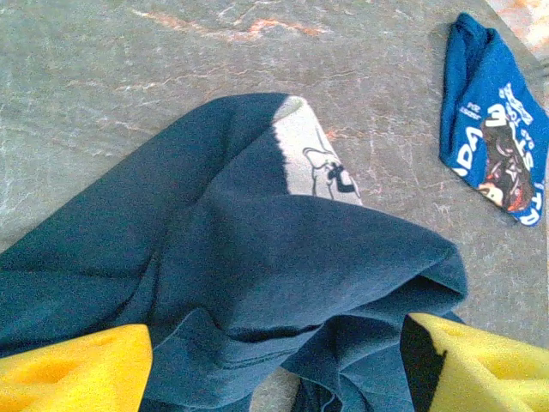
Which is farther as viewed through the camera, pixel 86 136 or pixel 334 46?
pixel 334 46

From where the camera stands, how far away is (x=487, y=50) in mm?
449

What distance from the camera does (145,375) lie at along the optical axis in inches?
3.60

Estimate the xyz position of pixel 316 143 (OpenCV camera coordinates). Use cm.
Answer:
(3.3, -4.5, 24.3)

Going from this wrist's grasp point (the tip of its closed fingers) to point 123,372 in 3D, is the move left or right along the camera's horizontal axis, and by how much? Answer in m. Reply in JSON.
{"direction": "left", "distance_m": 0.036}

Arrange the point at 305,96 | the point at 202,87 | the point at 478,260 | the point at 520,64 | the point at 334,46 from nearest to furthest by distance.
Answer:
the point at 202,87 < the point at 305,96 < the point at 334,46 < the point at 478,260 < the point at 520,64

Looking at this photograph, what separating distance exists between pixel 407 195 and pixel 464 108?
17.1 centimetres

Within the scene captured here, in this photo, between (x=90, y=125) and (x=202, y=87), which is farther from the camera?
(x=202, y=87)

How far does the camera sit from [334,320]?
0.815 ft

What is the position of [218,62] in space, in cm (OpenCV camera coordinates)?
(-4.0, -11.1, 25.7)

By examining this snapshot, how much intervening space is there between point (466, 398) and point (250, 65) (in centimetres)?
26.4

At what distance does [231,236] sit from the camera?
0.595ft

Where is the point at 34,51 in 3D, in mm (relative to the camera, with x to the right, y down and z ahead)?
(-134, -88, 191)

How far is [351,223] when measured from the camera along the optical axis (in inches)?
6.79

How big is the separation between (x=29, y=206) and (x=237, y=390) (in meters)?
0.163

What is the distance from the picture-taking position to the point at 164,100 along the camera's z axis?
0.230 m

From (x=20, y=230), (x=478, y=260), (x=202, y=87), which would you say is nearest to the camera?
(x=20, y=230)

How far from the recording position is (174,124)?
0.229 metres

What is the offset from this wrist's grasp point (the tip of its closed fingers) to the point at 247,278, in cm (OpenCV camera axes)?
(-1.3, 0.1, 7.7)

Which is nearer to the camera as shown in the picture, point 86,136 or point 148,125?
point 86,136

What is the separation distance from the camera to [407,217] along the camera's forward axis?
37.5cm

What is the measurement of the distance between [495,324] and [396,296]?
1.327 feet

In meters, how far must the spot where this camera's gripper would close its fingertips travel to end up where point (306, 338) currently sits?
0.119

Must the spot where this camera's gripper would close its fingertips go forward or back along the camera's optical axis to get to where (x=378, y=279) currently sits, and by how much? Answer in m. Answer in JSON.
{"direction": "forward", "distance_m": 0.066}

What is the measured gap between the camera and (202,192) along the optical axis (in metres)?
0.230

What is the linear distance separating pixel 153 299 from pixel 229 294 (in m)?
0.051

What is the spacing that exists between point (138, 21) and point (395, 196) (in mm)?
290
